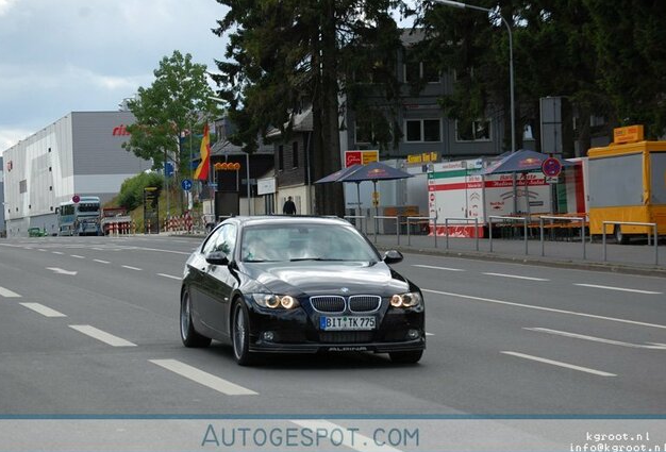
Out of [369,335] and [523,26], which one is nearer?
[369,335]

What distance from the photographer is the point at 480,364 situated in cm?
1316

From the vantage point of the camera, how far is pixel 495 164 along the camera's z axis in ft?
153

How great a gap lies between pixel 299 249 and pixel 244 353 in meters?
1.47

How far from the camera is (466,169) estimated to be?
49662mm

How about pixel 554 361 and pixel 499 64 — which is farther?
pixel 499 64

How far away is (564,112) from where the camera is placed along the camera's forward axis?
56418 mm

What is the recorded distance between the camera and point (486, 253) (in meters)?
37.6

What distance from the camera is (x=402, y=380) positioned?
1189 centimetres

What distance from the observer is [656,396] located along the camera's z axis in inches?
424

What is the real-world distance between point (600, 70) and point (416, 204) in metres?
15.3

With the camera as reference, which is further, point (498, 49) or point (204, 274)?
point (498, 49)

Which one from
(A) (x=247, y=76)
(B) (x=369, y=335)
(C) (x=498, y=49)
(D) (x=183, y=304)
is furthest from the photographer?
(A) (x=247, y=76)

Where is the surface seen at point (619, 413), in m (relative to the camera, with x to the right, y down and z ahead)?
(1.95, 1.28, 9.76)

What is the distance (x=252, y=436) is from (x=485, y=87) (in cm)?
4965

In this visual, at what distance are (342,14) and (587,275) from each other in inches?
1207

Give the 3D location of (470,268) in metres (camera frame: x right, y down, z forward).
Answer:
(3.15, 0.97, 32.75)

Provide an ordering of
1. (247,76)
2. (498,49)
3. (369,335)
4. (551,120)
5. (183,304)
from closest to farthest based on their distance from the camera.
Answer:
1. (369,335)
2. (183,304)
3. (551,120)
4. (498,49)
5. (247,76)

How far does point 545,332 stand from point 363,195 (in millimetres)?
43640

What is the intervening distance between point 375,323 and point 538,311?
8.08 meters

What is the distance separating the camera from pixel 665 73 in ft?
131

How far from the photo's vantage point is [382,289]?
500 inches

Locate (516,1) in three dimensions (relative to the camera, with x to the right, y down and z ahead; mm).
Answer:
(6970, -8526, 54390)
